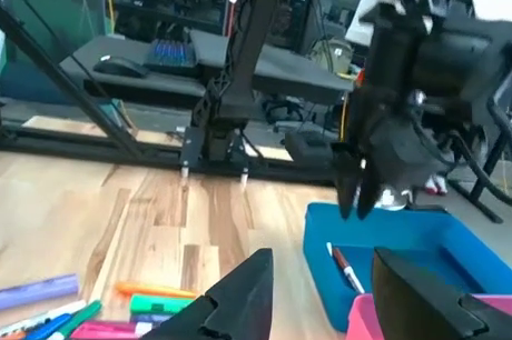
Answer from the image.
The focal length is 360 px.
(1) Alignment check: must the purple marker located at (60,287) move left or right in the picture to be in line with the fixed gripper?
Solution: right
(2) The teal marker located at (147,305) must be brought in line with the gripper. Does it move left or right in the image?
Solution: right
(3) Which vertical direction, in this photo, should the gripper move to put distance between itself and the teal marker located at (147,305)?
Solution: up
